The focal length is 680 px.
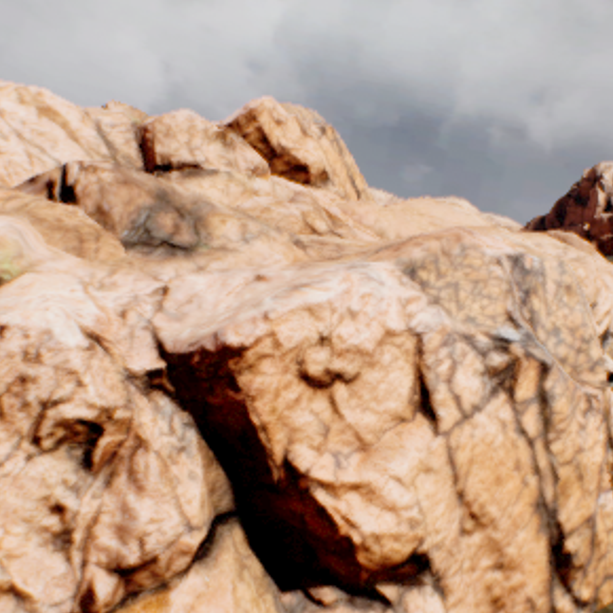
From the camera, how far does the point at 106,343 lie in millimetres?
21100

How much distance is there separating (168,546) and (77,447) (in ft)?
12.0

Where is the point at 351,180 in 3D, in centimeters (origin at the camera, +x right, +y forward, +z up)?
(362, 5213, 939)

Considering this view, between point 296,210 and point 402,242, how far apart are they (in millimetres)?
8769

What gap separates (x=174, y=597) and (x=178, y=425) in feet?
15.8

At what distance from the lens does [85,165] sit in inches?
1187

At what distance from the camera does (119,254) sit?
92.7ft

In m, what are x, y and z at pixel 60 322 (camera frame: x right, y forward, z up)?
(-7.09, 20.29, -0.54)

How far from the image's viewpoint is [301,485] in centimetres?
1938

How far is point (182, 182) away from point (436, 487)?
68.0 ft

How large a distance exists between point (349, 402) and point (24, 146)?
2661cm

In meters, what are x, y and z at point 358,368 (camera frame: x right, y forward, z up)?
(1.64, 20.60, -1.96)

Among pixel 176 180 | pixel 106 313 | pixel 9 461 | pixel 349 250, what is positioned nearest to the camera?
pixel 9 461

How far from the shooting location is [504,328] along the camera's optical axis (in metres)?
23.4

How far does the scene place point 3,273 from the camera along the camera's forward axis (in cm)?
2444

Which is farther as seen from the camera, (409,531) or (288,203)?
(288,203)

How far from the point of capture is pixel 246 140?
46254 millimetres

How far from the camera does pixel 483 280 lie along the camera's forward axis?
24716mm

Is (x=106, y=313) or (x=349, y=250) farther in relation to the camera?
(x=349, y=250)

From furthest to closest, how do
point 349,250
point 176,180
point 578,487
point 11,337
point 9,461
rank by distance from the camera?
point 176,180 > point 349,250 > point 578,487 > point 11,337 > point 9,461

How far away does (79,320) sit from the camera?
20942 mm

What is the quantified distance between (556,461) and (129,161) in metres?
31.5
